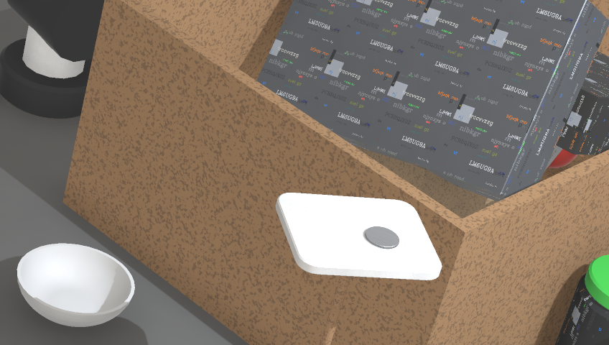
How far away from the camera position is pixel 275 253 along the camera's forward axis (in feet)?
5.322

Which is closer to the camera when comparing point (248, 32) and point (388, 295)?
point (388, 295)

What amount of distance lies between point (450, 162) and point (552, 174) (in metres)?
0.356

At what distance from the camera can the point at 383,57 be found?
1.770 metres

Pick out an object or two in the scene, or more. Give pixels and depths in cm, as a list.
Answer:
- coin [382,237]: 140.7 cm

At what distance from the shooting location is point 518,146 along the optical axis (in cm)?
167.7

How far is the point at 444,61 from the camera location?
5.700 ft

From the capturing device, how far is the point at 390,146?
173.9 cm

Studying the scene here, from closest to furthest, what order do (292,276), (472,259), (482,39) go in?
(472,259) → (292,276) → (482,39)

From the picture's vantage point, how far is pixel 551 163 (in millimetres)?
2021

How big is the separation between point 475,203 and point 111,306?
352 mm

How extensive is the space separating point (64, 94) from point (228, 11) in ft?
0.637

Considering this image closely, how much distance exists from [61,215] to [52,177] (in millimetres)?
61

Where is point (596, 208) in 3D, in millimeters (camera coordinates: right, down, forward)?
(246, 31, 1658)

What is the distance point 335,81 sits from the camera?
1.788 m

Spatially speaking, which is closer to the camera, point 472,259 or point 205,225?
point 472,259

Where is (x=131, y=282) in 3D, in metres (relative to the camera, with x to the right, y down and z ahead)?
(-0.146, 0.093, 1.653)

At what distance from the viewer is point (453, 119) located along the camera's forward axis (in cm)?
171.6
